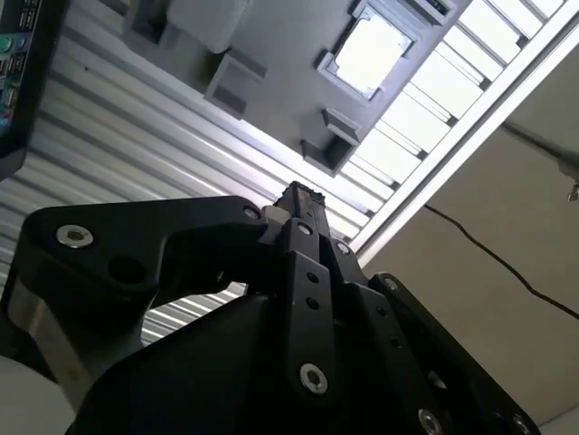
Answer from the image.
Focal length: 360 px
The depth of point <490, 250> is 140.3 centimetres.
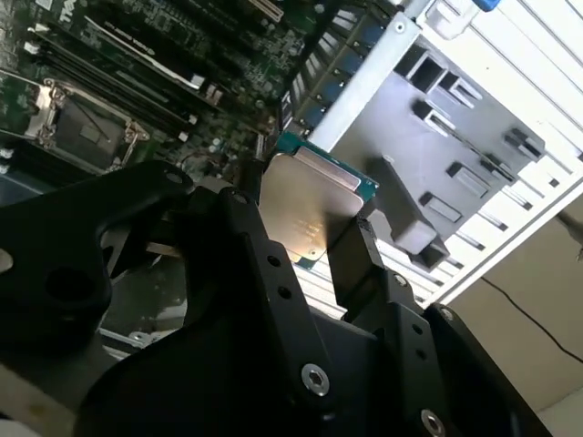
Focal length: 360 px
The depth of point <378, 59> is 19.8 centimetres.
